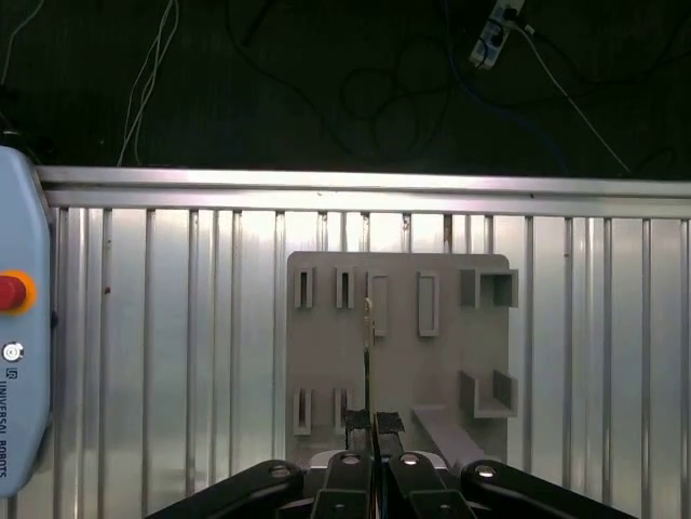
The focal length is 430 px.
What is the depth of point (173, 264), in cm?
39.6
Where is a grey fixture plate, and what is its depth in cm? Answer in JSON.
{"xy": [400, 367], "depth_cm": 39.6}
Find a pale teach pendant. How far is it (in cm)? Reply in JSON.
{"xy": [22, 380], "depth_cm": 35.3}
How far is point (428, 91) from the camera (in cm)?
125.5
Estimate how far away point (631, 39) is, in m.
1.296
